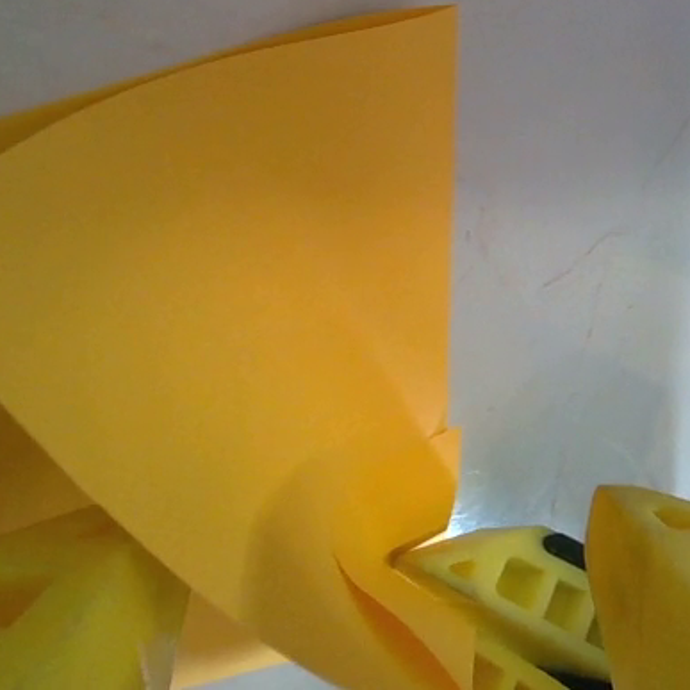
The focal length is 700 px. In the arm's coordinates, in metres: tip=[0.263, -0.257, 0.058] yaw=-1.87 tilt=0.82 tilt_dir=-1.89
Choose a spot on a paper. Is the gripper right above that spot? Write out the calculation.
Paper: at (191, 280)
Going straight down, the gripper lands at: (229, 407)
Offset right in the picture ≈ -0.002 m
Offset up in the picture ≈ 0.023 m
Picture right, in the arm's axes = (cos(yaw), sin(yaw)) = (cos(-1.87), sin(-1.87)) = (-0.295, -0.956)
Picture up, in the arm's axes = (-sin(yaw), cos(yaw)) = (0.956, -0.295)
Move = offset right × picture right + offset up × picture up = -0.002 × (-0.295, -0.956) + 0.023 × (0.956, -0.295) = (0.023, -0.005) m
New position = tip + move = (0.263, -0.257) + (0.023, -0.005) = (0.286, -0.262) m
Length of the move = √(0.023² + (-0.005)²) = 0.024 m
Lined up (within 0.02 m)? 0.024 ≥ 0.02, so no
